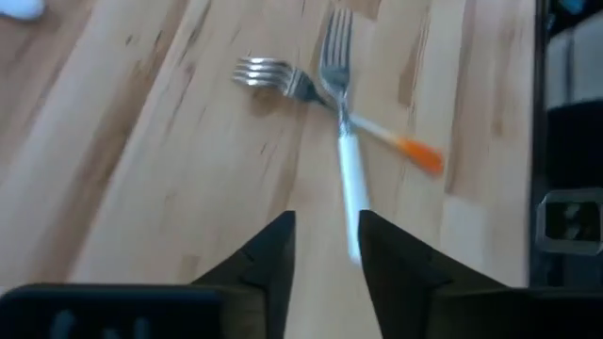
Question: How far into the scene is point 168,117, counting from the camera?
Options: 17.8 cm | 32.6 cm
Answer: 17.8 cm

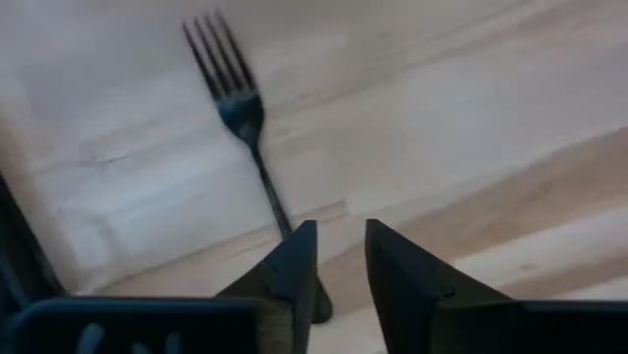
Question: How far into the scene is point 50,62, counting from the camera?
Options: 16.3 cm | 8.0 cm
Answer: 16.3 cm

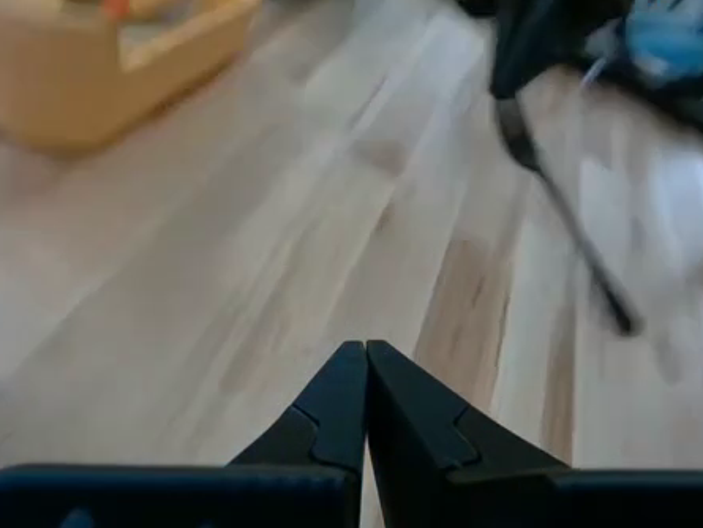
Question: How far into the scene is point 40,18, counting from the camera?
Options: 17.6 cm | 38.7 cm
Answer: 17.6 cm

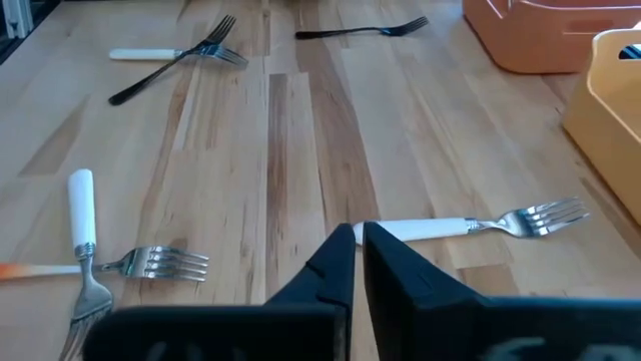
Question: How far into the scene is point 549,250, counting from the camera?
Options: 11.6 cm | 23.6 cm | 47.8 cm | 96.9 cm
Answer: 23.6 cm

